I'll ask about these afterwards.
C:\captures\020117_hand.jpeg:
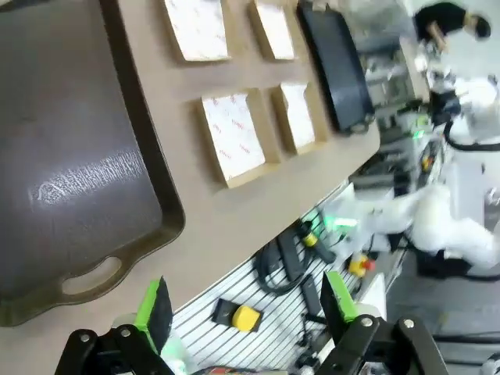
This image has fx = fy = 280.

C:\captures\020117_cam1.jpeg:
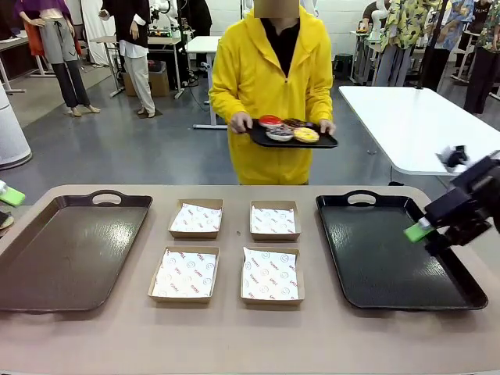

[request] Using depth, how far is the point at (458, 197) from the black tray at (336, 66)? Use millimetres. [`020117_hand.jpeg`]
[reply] 1915 millimeters
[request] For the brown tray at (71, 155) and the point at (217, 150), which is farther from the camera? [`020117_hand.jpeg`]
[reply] The point at (217, 150)
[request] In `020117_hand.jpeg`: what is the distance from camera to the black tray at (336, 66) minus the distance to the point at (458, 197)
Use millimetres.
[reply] -1154 millimeters
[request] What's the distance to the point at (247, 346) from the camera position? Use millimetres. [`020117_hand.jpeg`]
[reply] 655 millimeters
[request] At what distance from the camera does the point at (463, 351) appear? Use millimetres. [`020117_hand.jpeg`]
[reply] 2466 millimeters
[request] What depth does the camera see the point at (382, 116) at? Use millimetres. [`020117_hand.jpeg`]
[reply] 2187 millimeters
